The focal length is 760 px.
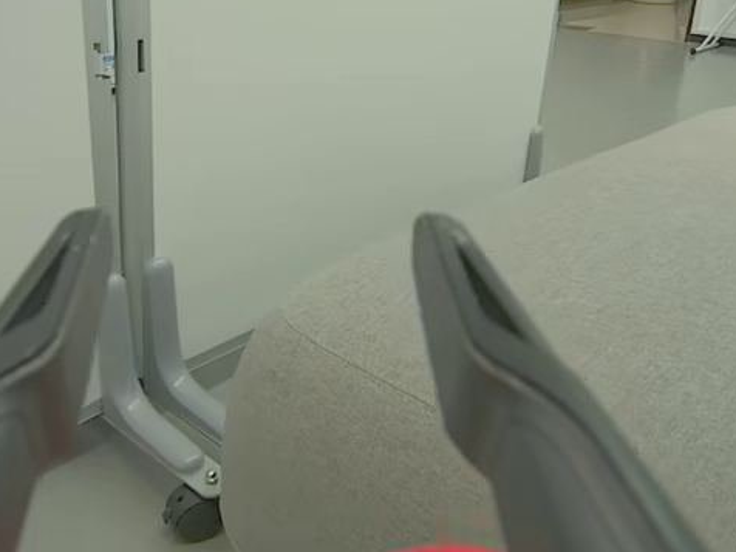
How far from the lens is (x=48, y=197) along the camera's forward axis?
730mm

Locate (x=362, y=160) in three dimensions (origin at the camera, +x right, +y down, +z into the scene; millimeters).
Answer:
(-8, -171, 1121)

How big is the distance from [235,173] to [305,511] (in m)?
0.481

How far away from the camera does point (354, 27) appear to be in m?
1.012

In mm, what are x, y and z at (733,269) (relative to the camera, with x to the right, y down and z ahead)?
(282, -7, 646)

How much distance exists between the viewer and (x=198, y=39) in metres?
0.813

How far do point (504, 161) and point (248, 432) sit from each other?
3.195 feet

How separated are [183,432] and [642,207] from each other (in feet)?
1.771

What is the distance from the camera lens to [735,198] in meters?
0.798

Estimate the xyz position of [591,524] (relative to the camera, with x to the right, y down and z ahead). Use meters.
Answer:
(0.018, 0.021, 0.069)

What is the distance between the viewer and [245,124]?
91.5 cm

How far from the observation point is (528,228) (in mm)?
709

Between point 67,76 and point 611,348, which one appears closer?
point 611,348

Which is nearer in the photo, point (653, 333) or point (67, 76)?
point (653, 333)

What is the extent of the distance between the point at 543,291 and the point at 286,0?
0.511m

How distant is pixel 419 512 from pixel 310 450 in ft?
0.311

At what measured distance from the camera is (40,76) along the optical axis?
0.681m

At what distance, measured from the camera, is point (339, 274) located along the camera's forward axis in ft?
2.115

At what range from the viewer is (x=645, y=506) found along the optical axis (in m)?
0.070

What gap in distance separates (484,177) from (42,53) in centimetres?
90.3
